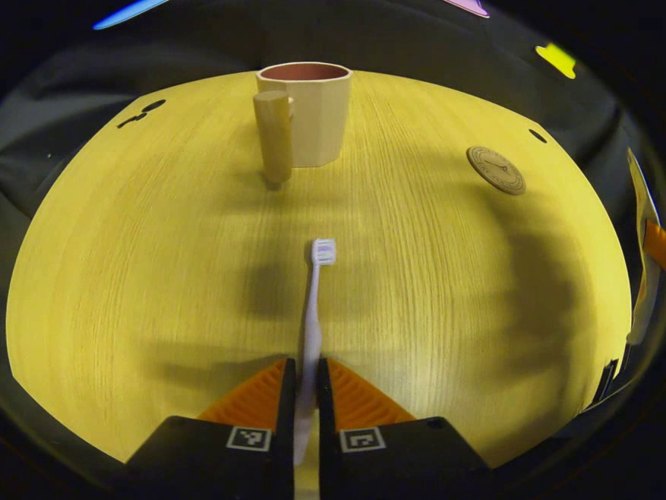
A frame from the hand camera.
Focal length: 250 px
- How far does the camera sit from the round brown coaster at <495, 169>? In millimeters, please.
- 245mm.
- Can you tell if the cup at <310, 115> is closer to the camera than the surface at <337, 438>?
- No.
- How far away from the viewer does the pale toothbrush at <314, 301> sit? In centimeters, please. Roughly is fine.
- 15cm.
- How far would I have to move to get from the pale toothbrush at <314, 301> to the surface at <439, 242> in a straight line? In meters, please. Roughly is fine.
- 0.11m.
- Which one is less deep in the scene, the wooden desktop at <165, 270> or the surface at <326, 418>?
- The surface at <326, 418>.
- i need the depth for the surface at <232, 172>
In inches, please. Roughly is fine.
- 8in.
